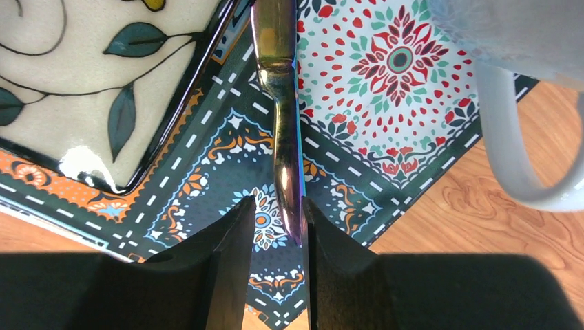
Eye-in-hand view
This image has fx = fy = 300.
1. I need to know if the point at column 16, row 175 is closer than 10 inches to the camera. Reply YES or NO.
YES
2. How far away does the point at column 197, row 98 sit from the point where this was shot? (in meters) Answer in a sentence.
The camera sees the point at column 197, row 98 at a depth of 0.145 meters.
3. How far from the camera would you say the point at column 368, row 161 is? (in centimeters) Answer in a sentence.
The estimated depth of the point at column 368, row 161 from the camera is 16.5 centimeters.
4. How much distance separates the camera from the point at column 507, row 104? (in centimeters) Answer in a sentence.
The estimated depth of the point at column 507, row 104 from the camera is 12.2 centimeters.
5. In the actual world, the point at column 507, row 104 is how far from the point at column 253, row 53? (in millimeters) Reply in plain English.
Straight-line distance, the point at column 507, row 104 to the point at column 253, row 53: 111 millimeters.
